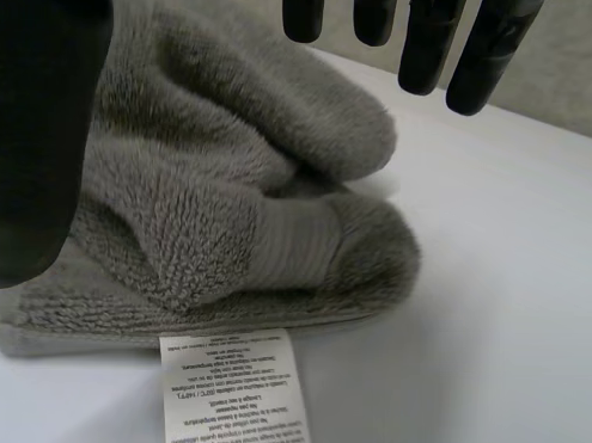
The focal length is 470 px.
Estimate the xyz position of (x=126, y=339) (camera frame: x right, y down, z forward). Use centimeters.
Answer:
(-10.1, 7.0, 27.7)

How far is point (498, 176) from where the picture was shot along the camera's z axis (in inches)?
18.83

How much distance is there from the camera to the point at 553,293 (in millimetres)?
368

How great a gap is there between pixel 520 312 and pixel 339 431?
170 millimetres

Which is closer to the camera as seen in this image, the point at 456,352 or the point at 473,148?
the point at 456,352

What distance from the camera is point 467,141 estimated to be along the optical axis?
0.526 m

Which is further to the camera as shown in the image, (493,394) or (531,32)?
(531,32)

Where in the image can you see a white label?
(232, 401)

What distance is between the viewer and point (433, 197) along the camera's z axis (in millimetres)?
440

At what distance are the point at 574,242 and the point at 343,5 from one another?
0.471 metres

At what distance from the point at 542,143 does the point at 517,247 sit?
7.93 inches

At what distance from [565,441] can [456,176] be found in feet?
0.839

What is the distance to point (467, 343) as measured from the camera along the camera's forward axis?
32.4cm

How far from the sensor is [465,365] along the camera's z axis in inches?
12.22

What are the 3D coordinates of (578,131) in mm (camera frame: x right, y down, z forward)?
(340, -108, 572)

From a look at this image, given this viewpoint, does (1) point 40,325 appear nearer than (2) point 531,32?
Yes

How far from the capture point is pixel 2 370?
262 mm

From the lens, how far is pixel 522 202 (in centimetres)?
44.8
